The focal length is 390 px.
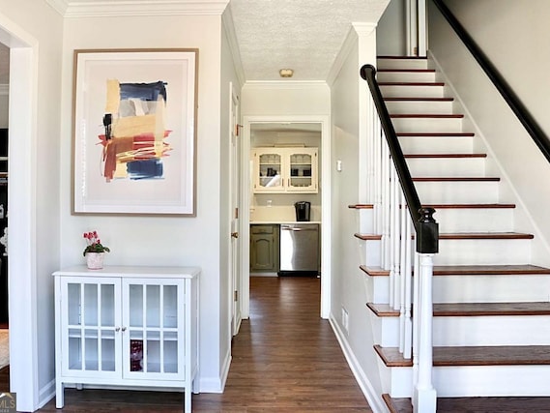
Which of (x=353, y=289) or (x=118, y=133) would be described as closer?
(x=118, y=133)

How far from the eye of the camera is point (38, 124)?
2228 millimetres

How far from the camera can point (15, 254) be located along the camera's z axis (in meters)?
2.17

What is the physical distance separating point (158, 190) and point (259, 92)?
2162 millimetres

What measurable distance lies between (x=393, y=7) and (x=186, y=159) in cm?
361

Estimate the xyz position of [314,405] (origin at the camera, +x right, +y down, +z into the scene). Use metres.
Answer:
(0.24, 1.19, 2.31)

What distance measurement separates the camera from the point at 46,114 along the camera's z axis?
2321 millimetres

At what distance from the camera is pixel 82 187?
2457 mm

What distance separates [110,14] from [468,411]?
3.02 metres

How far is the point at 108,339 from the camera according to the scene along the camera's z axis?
2230mm

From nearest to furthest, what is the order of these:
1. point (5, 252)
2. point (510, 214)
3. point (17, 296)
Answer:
point (17, 296), point (510, 214), point (5, 252)

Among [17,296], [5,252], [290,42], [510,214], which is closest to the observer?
[17,296]

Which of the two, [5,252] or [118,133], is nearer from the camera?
[118,133]

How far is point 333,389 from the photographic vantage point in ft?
8.29

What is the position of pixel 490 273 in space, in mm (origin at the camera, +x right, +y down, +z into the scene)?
(1240, 384, 2256)

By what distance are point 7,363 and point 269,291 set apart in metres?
3.19

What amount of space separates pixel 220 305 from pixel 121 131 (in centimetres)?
130

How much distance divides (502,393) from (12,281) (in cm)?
268

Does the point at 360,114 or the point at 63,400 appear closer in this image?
the point at 63,400

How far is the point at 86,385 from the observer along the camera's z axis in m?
2.45

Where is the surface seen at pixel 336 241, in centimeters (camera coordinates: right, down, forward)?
(59, 34, 372)

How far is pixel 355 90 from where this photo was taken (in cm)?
295

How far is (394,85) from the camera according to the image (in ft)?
12.1
